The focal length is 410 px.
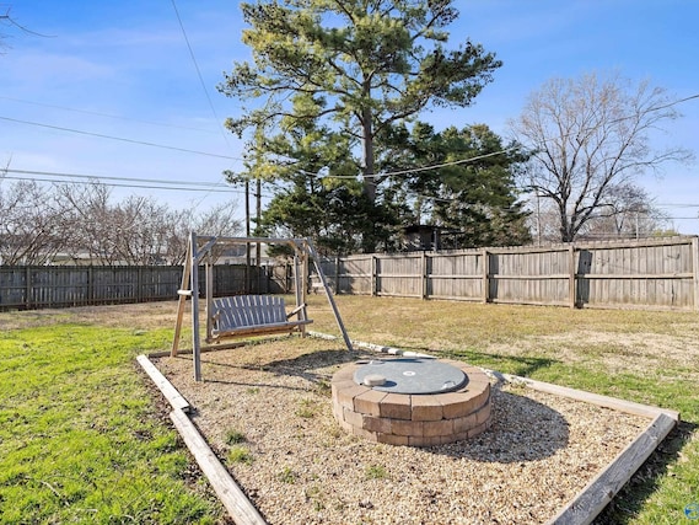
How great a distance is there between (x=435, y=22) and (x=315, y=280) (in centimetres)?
1166

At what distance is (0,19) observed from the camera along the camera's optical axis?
6.60 feet

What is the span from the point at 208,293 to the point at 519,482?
13.5ft

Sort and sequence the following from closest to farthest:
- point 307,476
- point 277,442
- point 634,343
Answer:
point 307,476, point 277,442, point 634,343

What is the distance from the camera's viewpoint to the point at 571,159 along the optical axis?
22034 mm

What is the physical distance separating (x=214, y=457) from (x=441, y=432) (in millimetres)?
1482

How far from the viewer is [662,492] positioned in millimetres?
2223

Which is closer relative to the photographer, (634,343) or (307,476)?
(307,476)

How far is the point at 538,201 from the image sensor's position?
24025mm

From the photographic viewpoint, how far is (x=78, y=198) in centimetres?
1787

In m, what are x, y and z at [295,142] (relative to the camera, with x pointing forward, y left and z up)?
(17.89, 2.36, 5.26)

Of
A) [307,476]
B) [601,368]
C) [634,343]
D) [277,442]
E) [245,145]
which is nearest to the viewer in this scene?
[307,476]

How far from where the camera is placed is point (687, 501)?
212 centimetres

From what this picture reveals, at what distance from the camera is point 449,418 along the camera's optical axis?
9.09ft

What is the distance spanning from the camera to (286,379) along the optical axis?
14.4 feet

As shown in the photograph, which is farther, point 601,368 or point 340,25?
point 340,25

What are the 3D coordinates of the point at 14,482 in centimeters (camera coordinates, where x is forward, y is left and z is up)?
(235, 192, -126)

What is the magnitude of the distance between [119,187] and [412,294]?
13.9m

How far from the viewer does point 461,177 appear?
55.6 feet

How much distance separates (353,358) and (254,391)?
1.64 m

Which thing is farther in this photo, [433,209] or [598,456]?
[433,209]

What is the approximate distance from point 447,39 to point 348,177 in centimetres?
660

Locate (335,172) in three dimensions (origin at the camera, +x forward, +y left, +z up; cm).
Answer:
(1697, 56, 372)
